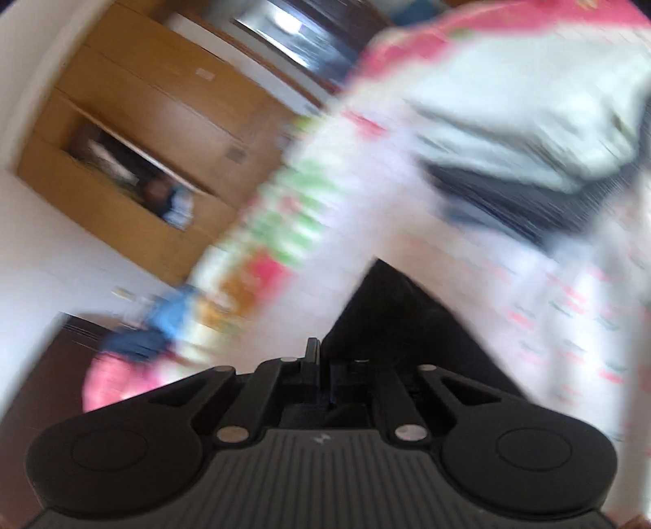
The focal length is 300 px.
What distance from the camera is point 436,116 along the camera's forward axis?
0.768 ft

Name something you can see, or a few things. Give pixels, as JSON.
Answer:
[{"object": "pants", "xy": [391, 309]}]

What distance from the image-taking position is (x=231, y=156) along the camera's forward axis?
201.8cm

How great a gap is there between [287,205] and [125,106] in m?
1.926

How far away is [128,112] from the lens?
1.636 metres

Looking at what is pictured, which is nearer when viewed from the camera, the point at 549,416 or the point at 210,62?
the point at 549,416

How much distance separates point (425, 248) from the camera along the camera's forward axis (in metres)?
0.279

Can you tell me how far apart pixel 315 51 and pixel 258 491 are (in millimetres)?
4079

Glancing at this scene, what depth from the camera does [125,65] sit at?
1470mm

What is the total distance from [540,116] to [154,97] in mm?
2365

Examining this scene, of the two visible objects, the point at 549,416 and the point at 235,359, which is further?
the point at 235,359

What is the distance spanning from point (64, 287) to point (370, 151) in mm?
1974

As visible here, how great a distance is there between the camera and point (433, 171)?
0.886 feet

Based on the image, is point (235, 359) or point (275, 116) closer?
point (235, 359)

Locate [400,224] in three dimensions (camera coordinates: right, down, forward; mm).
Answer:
(86, -56, 327)

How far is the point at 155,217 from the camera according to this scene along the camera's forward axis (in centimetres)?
209.0

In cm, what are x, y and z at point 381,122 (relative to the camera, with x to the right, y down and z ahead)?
(10.8, -28.7, 51.2)

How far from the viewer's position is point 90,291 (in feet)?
5.165
